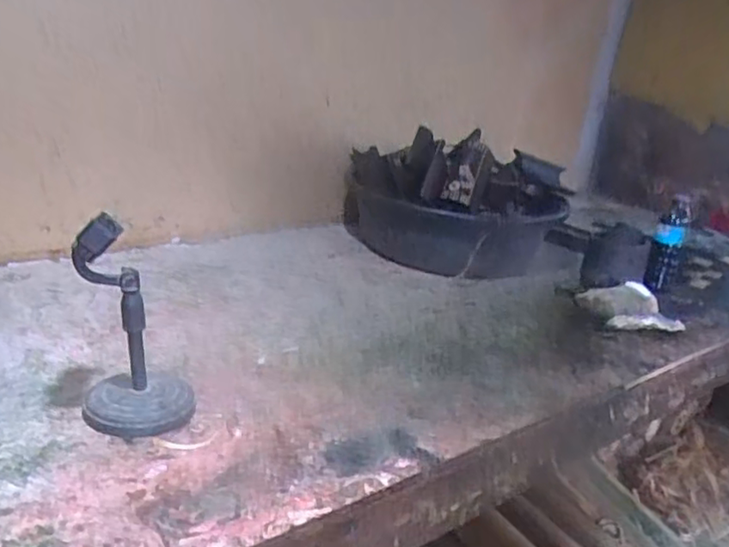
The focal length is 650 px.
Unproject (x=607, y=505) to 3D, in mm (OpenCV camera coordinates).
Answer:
(446, 426, 1219)

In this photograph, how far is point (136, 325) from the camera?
2.046 ft

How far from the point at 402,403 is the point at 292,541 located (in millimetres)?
249

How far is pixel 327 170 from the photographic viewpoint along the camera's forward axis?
4.334 feet

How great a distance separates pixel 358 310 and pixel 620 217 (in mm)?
1380

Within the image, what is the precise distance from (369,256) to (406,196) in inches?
6.12

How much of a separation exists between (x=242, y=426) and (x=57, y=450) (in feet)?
0.57

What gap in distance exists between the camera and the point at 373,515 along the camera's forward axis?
2.004ft

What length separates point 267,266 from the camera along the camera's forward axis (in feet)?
3.76

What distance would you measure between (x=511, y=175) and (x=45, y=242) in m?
0.90

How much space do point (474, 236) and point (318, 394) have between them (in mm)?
562

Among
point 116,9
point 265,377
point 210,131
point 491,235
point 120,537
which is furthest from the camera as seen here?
point 491,235

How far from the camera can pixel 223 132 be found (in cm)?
109.5

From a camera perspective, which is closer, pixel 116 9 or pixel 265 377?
pixel 265 377

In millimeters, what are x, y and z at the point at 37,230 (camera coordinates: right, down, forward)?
(-504, -67, 976)

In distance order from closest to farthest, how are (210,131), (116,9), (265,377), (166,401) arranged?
(166,401)
(265,377)
(116,9)
(210,131)

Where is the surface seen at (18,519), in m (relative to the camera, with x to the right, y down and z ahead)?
(-0.270, 0.192, 0.493)

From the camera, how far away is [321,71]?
48.17 inches

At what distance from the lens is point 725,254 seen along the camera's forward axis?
1.73 m

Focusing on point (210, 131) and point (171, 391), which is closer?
point (171, 391)

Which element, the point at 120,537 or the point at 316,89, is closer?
the point at 120,537

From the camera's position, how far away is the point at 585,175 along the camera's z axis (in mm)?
2409

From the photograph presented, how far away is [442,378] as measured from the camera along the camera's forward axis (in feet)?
2.75
